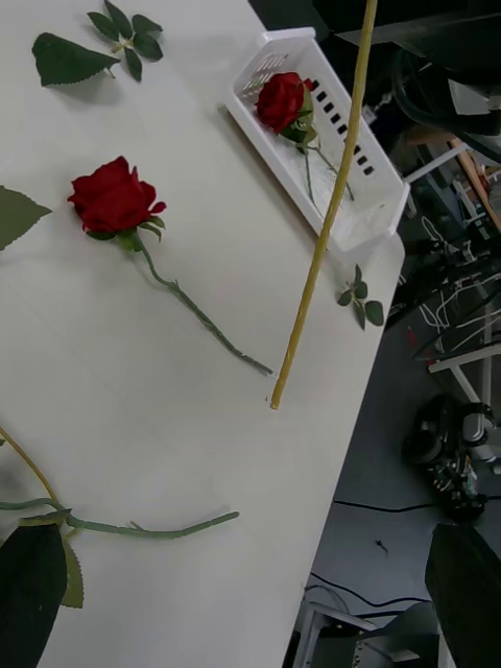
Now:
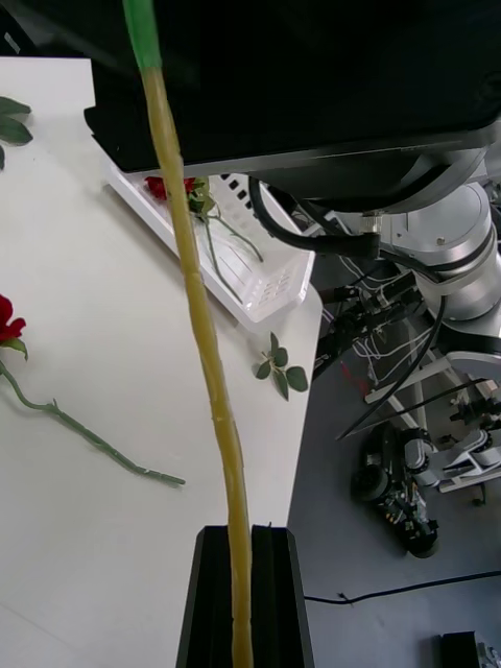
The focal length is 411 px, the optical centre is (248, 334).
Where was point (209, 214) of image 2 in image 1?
[309, 145]
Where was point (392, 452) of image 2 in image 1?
[450, 422]
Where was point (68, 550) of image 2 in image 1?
[183, 397]
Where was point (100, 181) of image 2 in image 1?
[216, 102]
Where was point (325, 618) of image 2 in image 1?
[360, 558]
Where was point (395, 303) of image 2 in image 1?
[482, 256]
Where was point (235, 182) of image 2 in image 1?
[337, 115]
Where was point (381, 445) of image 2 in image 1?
[439, 414]
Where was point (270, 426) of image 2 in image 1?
[346, 348]
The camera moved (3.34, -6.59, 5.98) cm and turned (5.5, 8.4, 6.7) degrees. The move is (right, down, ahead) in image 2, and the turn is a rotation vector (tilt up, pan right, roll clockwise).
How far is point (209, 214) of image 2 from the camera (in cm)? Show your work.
Match in image 1: (309, 145)
Lens distortion: small
Without the rotation = (309, 145) rotated by (-5.5, -8.4, -6.7) degrees = (228, 190)
Shift in y = 190 − 214 = -24 px
Pixels from centre = 190 − 334 = -144 px
Depth = (focal length × move down − pixels from centre × move ahead) ÷ shift = (411 × (-6.59) − (-144) × 5.98) ÷ (-24) = (-2708.49 − (-861.12)) ÷ (-24) = -1847.37 ÷ (-24) = 77.0 cm
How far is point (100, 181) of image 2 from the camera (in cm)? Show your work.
Match in image 1: (216, 102)
Lens distortion: small
Without the rotation = (216, 102) rotated by (-5.5, -8.4, -6.7) degrees = (133, 155)
Shift in x = 133 − 100 = 33 px
Pixels from centre = 133 − 248 = -115 px
Depth = (focal length × move right − pixels from centre × move ahead) ÷ shift = (411 × 3.34 − (-115) × 5.98) ÷ 33 = (1372.74 − (-687.7)) ÷ 33 = 2060.44 ÷ 33 = 62.4 cm
